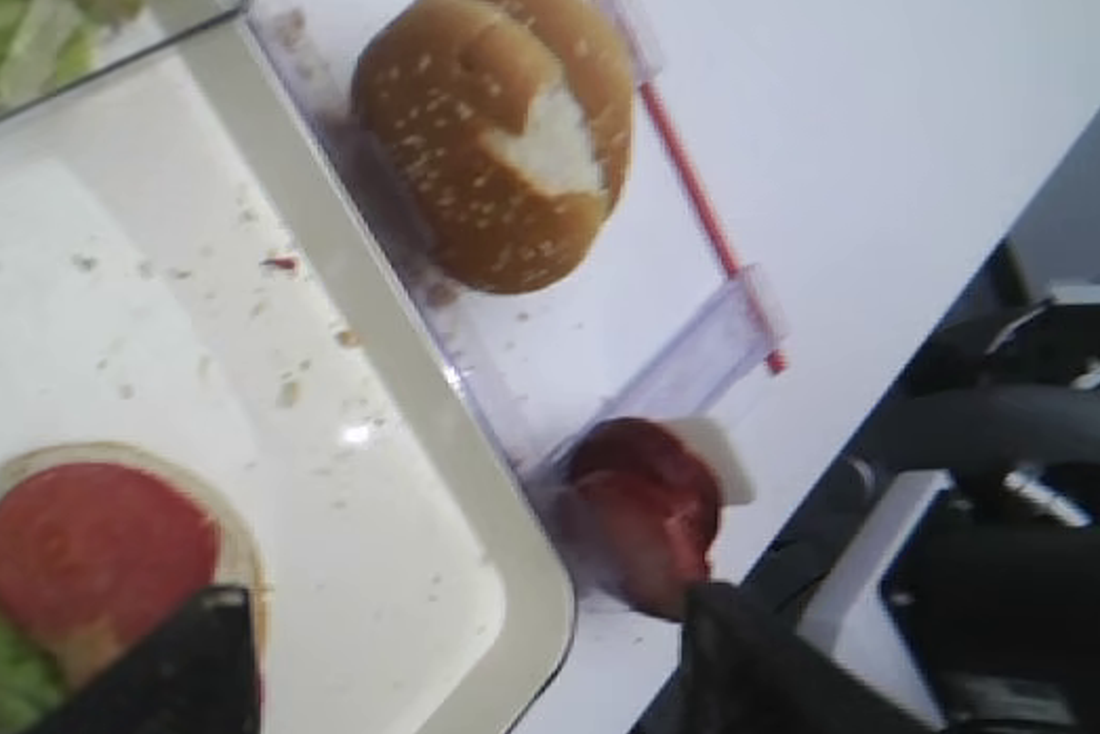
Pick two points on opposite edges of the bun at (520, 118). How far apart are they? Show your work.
Actual span ≈ 7.2 cm
Edge pixels: (406, 179), (627, 62)
Apparent span = √((627 - 406)² + (179 - 62)²) = 250 px
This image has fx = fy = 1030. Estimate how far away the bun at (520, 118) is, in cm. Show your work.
Depth = focal length × actual span / apparent span = 1030 × 7.2 / 250 = 29.7 cm
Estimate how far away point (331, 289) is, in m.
0.320
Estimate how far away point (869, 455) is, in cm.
110.6
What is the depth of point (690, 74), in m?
0.447
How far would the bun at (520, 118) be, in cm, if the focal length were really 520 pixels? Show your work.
Depth = focal length × actual span / apparent span = 520 × 7.2 / 250 = 15.0 cm
